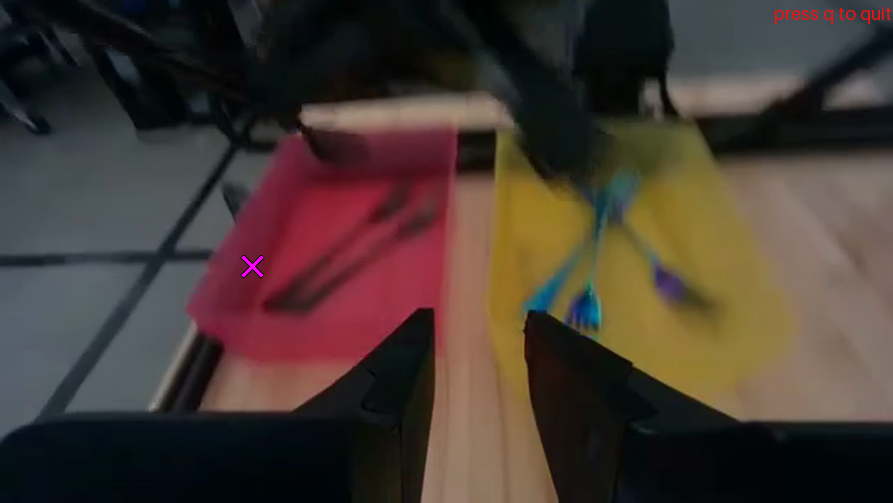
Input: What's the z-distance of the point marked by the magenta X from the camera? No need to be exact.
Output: The depth is 40 cm.
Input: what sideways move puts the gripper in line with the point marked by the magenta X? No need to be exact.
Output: About 19 cm to the left.
